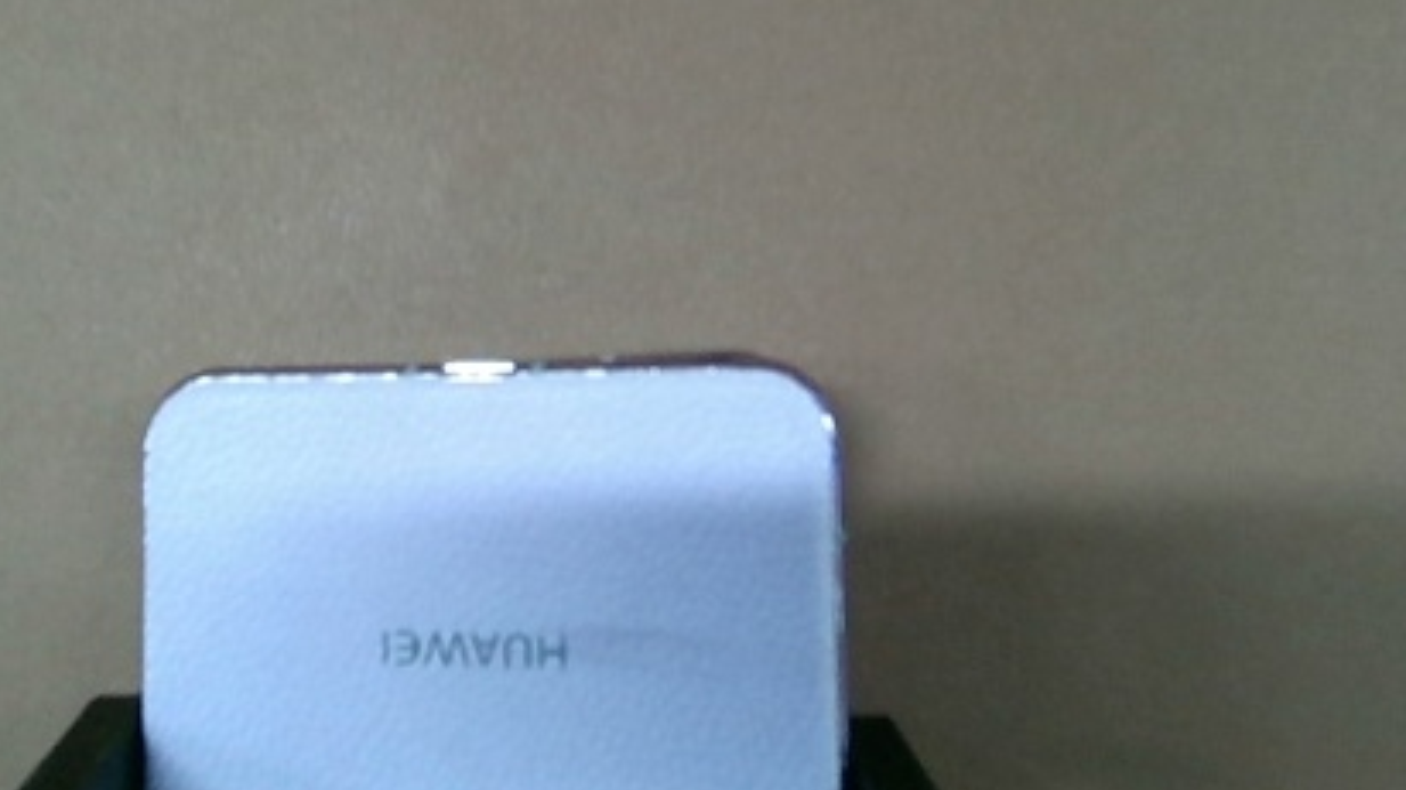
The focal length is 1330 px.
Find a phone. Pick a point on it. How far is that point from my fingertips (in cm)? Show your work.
Where the fingertips would meet: pixel (509, 753), depth ≈ 16.4 cm
Phone: pixel (494, 709), depth ≈ 13.5 cm
Forward = object depth - fingertip depth = 13.5 - 16.4 = -2.9 cm
Right of the fingertips ≈ 0.0 cm
Down from the fingertips ≈ -1.5 cm
Total distance = sqrt(forward^2 + right^2 + down^2) = sqrt((-2.9)^2 + 0.0^2 + (-1.5)^2) = 3.3 cm
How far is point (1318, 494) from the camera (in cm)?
14.7
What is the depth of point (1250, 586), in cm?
14.6
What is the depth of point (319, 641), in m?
0.137
